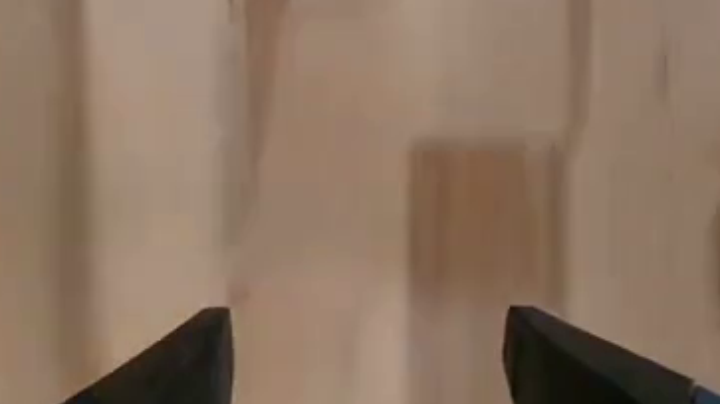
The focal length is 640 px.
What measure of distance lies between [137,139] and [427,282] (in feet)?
0.287

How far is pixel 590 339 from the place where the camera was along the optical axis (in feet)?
0.304

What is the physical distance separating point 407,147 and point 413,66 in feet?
0.067

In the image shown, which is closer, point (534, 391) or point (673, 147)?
point (534, 391)

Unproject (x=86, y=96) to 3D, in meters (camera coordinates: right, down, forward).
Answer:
(-0.075, -0.029, 0.173)

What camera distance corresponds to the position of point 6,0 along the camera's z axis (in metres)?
0.172

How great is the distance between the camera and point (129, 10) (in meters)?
0.170

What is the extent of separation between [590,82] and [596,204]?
3.1 centimetres

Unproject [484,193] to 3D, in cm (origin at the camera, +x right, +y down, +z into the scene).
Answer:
(3.2, -0.2, 16.8)

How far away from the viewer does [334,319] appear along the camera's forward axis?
0.574 feet

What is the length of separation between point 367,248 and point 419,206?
0.69 inches

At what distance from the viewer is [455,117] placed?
0.547ft

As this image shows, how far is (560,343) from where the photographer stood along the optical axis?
0.089 metres

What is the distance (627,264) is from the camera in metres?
0.167

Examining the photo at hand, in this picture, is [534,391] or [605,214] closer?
[534,391]

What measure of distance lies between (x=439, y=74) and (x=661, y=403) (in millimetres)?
110

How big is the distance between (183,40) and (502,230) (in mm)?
98

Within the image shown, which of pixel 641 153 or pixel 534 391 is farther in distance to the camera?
pixel 641 153

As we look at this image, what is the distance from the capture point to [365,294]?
0.174 metres

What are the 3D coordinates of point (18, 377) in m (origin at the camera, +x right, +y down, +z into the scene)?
(-0.103, 0.053, 0.185)

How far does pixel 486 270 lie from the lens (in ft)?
0.559
